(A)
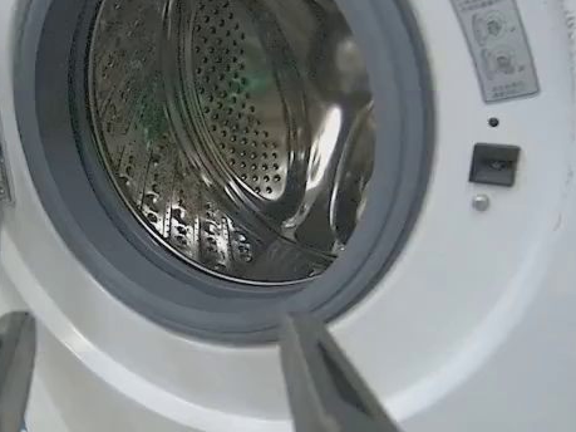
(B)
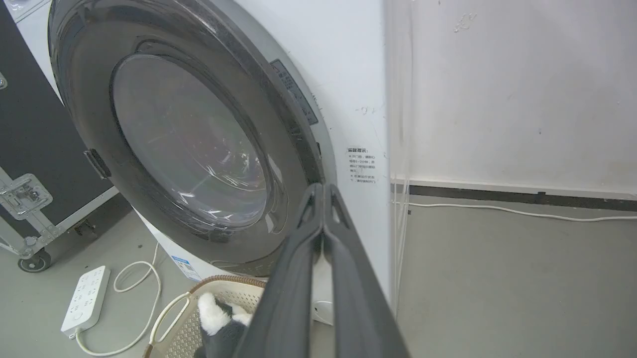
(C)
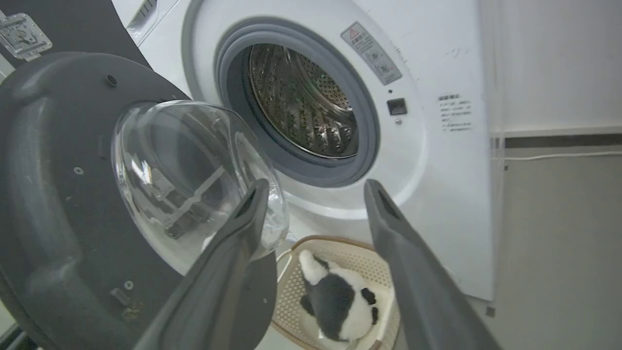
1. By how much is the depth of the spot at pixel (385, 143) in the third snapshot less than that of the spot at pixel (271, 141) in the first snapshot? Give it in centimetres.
47.1 cm.
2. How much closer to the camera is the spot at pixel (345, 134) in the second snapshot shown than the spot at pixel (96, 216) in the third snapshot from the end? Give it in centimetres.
28.3 cm.
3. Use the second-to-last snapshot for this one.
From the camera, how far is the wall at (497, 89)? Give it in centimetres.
62.6 cm.
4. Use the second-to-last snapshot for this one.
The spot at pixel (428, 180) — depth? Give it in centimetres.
84.4 cm.
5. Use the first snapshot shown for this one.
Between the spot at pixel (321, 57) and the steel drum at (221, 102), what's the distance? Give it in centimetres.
13.9 cm.
